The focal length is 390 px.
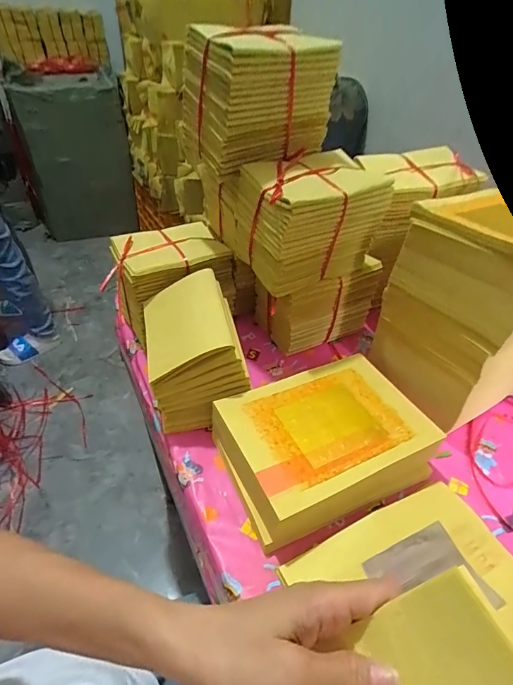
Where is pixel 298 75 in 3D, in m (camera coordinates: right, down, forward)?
(0.050, -0.312, 0.468)

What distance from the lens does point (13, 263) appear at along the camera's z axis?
4.426ft

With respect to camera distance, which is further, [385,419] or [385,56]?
[385,56]

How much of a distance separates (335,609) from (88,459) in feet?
4.176

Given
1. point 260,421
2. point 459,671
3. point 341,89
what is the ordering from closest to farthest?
point 459,671 → point 260,421 → point 341,89

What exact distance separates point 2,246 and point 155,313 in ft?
3.799

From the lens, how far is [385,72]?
5.071 feet

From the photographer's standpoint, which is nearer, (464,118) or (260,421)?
(260,421)

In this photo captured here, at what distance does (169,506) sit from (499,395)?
0.997m

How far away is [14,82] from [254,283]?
2294mm

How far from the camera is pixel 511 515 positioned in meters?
0.454

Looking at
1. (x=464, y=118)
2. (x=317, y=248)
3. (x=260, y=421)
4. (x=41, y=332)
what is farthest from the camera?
(x=464, y=118)

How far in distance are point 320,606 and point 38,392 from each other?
1550 mm

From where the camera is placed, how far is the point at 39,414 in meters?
1.422

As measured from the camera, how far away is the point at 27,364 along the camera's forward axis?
1581 millimetres

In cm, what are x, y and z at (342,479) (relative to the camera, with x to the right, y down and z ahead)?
(9.0, 14.4, 40.9)

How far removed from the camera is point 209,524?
42.6 centimetres

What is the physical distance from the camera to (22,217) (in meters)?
2.188

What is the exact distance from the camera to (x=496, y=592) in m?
0.378

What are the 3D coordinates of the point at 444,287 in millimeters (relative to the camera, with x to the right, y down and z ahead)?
(227, -66, 478)

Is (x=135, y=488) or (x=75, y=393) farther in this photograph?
(x=75, y=393)

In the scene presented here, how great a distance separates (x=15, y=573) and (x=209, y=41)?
1.757 ft

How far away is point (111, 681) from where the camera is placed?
0.407m
